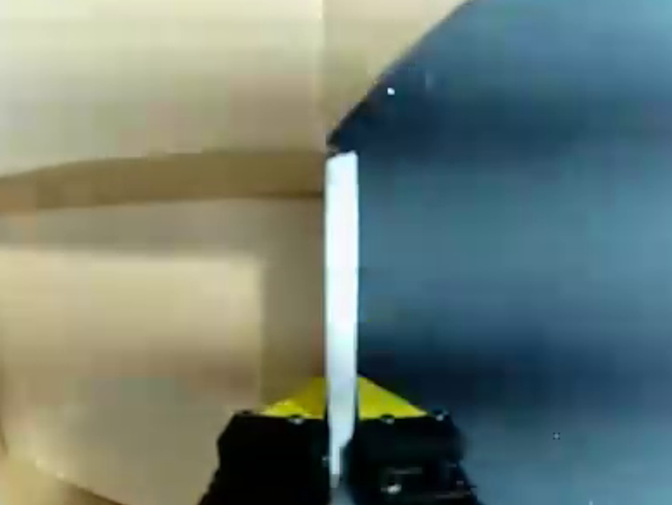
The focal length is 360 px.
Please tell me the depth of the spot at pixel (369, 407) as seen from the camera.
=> 0.082 metres.
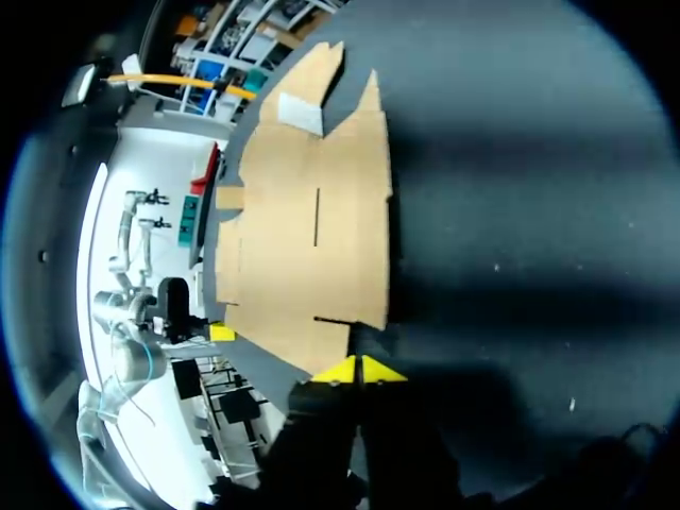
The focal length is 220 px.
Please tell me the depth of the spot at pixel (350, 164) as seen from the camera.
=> 0.130 metres.
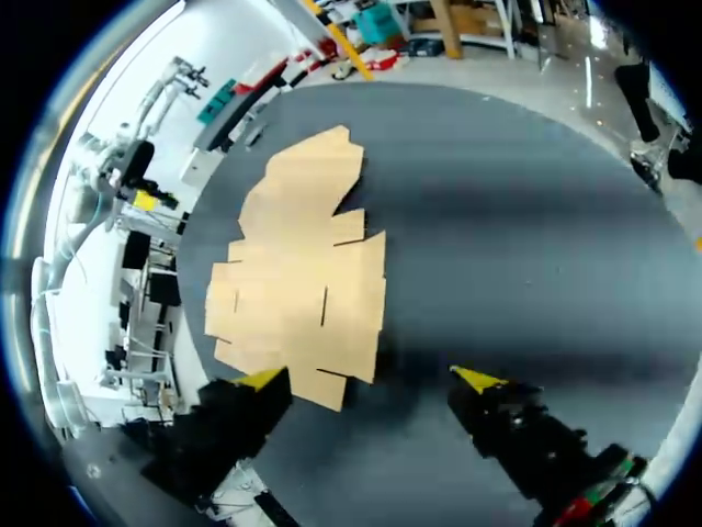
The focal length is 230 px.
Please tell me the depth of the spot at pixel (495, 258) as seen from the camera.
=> 0.186 metres.
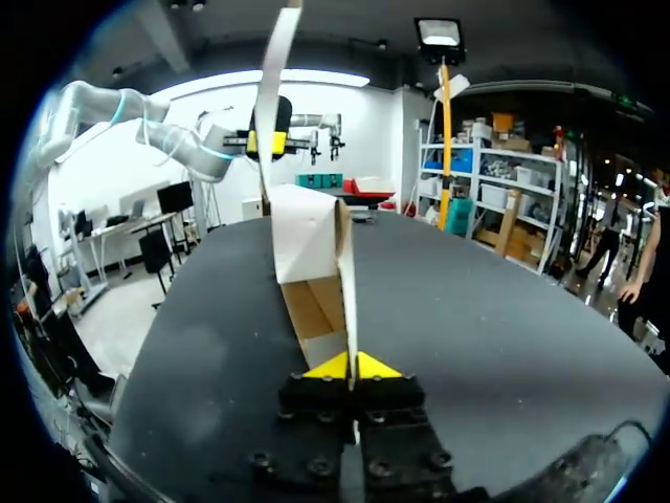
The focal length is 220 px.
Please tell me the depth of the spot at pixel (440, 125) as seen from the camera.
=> 2.997 metres.
